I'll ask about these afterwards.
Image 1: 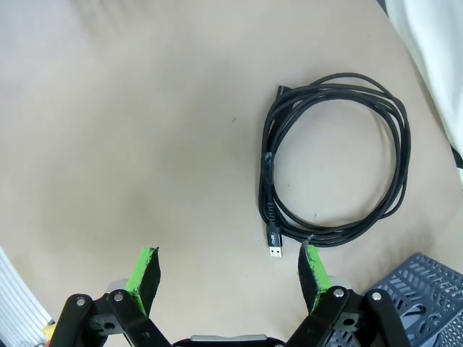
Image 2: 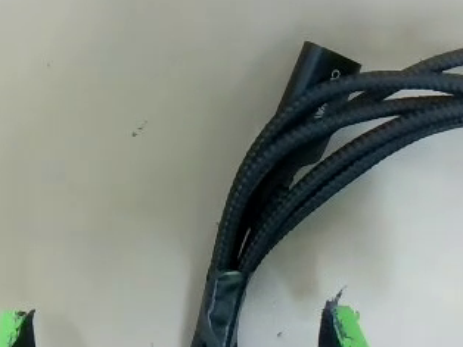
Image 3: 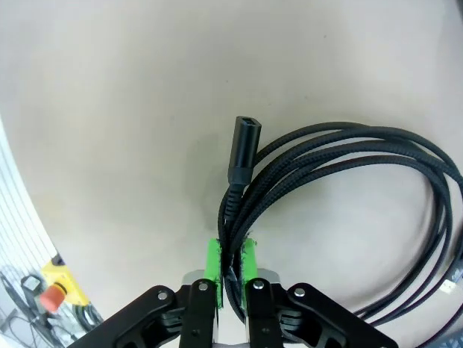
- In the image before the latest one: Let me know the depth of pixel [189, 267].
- About 6.5 in from the camera.
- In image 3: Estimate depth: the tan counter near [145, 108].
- Depth: 6.1 in.
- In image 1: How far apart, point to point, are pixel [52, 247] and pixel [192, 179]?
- My estimate is 8.0 in.
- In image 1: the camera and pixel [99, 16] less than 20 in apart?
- Yes
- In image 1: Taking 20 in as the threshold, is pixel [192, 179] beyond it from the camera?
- No
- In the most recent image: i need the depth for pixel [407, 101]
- Around 5.3 in.
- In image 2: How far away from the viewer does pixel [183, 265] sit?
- The depth is 6.5 in.
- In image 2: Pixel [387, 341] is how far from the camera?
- About 7.2 in.
